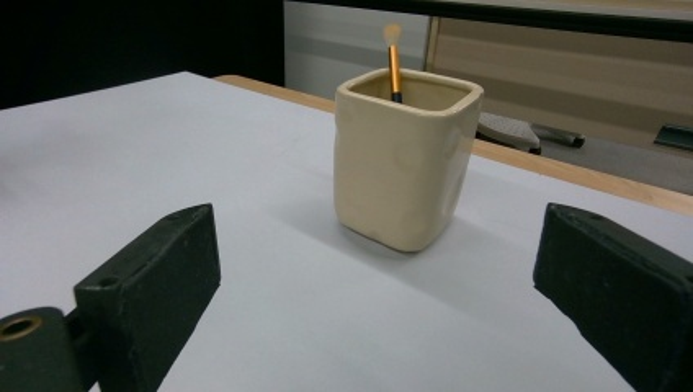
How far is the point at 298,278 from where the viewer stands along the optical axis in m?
0.232

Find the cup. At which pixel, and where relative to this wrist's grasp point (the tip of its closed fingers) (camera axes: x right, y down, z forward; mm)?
(404,160), offset (26, -27, 98)

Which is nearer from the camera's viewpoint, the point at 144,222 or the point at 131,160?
the point at 144,222

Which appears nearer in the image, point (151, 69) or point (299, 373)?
point (299, 373)

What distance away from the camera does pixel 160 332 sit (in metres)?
0.068

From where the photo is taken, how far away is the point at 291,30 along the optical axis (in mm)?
1730

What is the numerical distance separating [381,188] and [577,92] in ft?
4.147

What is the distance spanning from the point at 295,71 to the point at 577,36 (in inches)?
48.34

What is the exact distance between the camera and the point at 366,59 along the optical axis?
1.563 meters

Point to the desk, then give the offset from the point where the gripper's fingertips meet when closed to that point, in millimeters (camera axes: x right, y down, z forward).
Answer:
[164, 147], offset (-207, -59, 274)

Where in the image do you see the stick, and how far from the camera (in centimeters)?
(394,66), 26.0 centimeters

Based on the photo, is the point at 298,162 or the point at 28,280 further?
the point at 298,162

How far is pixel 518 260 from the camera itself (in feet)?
0.829

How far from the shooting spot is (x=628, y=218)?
0.988ft

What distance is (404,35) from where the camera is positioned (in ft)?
4.664

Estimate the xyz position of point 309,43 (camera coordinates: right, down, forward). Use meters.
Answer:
(-0.173, -0.733, 1.702)

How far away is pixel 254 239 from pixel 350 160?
0.308ft

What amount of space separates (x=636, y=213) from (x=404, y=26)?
1.296 metres

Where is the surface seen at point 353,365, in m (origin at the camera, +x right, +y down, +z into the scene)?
(0.004, 0.088, 0.183)

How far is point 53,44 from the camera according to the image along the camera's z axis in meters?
1.054
